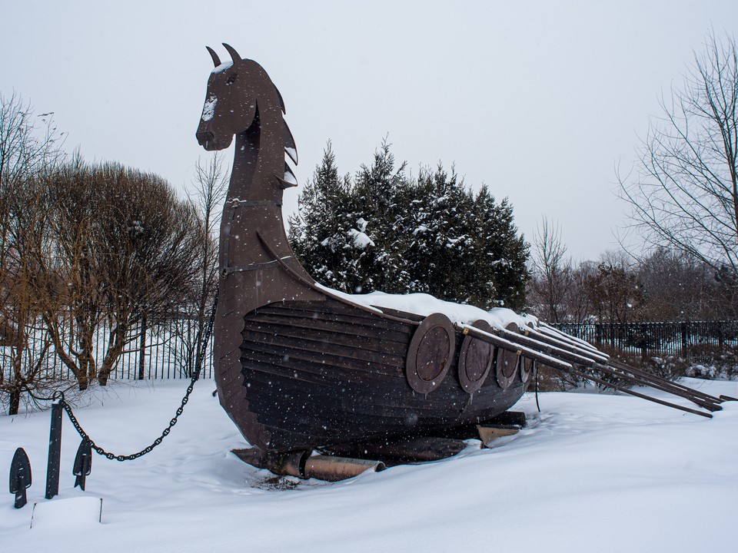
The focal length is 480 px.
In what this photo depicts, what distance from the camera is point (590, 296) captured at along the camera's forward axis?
47.7 ft

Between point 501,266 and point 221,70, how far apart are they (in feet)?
38.9

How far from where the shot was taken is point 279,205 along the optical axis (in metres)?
3.62

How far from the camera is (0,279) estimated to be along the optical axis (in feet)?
18.8

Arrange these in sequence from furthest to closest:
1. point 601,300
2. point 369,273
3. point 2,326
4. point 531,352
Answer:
point 601,300
point 369,273
point 2,326
point 531,352

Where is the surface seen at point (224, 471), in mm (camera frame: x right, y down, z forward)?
(-1262, 1697, 4195)

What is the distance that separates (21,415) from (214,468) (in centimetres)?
348

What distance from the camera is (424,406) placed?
4176mm

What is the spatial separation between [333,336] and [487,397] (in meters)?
2.42

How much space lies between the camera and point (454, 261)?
13.0 m

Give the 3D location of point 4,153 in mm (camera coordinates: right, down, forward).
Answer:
(-5469, -1854, 7238)

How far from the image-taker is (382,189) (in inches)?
516

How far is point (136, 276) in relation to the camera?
8914 mm

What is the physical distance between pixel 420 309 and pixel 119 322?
6309 mm

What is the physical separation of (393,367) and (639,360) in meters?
9.24

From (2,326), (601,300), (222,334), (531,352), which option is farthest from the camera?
(601,300)

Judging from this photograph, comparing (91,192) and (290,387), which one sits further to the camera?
(91,192)

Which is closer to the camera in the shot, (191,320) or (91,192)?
(91,192)

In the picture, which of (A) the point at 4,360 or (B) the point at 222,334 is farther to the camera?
(A) the point at 4,360

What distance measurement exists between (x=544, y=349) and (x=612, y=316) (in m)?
10.3

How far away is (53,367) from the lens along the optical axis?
6.41 meters

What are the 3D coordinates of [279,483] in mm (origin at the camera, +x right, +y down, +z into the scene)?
(-707, 1635, 3803)

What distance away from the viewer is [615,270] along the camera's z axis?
536 inches
